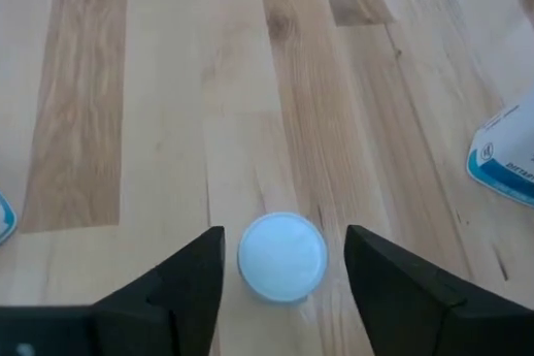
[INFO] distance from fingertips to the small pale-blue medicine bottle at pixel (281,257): 1.3 cm
